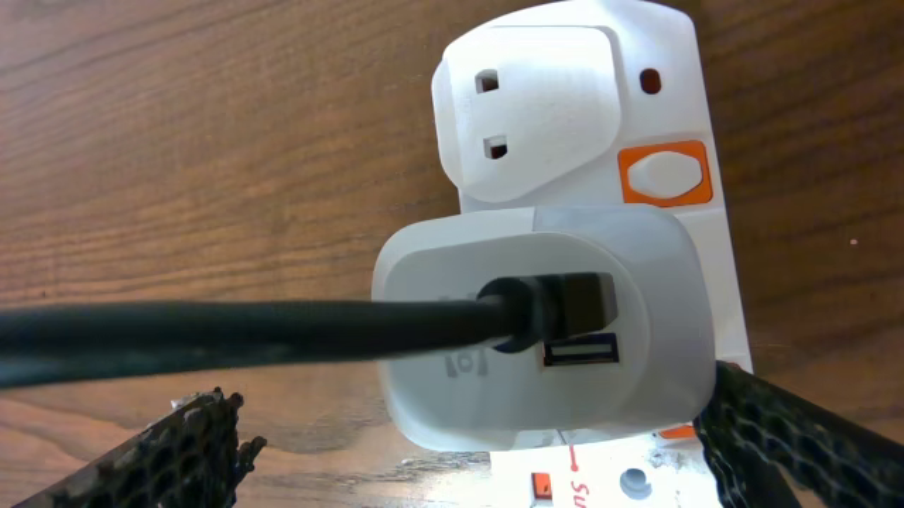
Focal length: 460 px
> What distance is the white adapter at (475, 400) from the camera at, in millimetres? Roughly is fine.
87
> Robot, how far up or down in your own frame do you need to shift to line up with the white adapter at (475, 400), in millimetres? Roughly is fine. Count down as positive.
-9
